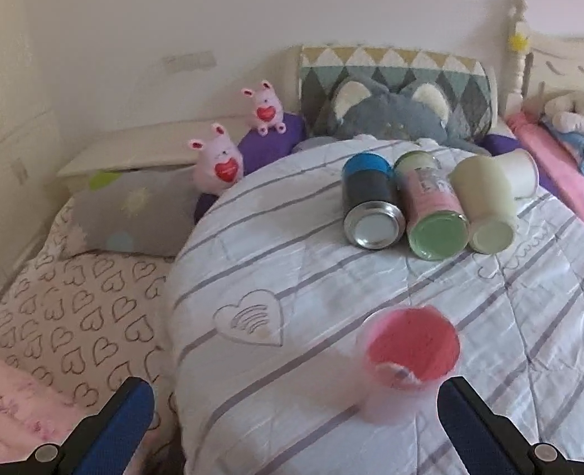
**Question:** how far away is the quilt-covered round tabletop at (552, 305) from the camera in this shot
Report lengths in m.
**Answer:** About 0.274 m

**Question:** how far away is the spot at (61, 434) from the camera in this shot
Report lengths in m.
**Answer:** About 0.438 m

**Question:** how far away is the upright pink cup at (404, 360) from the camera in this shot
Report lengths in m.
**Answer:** About 0.203 m

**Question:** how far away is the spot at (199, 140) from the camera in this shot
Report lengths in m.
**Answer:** About 0.688 m

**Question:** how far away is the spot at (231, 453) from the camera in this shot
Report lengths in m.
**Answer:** About 0.224 m

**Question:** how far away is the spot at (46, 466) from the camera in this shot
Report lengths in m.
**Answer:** About 0.052 m

